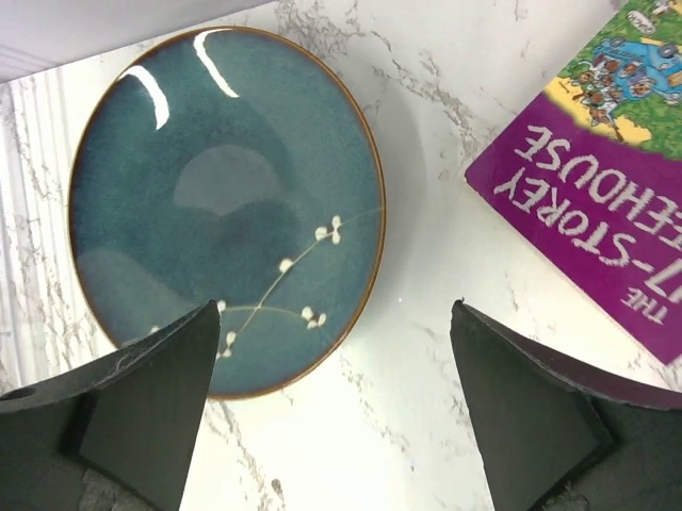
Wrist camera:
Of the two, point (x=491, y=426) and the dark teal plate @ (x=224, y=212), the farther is the dark teal plate @ (x=224, y=212).
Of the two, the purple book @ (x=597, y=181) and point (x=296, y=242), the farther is point (x=296, y=242).
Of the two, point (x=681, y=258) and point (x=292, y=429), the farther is point (x=292, y=429).
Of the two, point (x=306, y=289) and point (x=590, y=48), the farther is point (x=306, y=289).
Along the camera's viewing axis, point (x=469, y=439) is 9in out.
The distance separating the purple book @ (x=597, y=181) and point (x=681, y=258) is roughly 2in.
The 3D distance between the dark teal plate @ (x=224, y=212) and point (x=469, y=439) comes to 8in.
